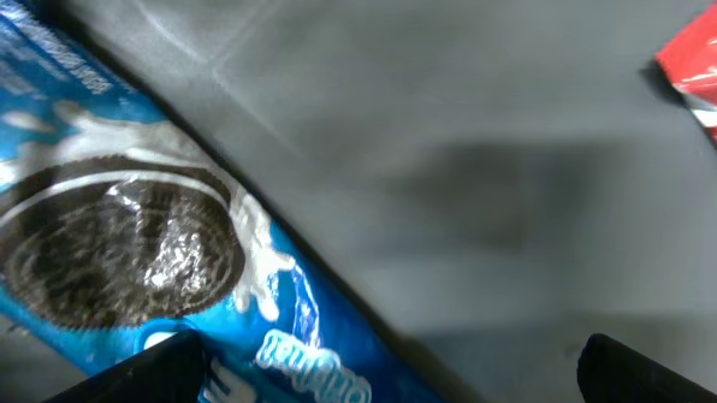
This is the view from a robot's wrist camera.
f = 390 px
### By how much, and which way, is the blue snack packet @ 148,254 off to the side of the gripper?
left by 5.7 cm

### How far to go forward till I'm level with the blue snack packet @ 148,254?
around 1.0 cm

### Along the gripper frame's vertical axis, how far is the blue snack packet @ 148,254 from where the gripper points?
up by 2.2 cm

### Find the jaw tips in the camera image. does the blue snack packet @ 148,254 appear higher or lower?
higher

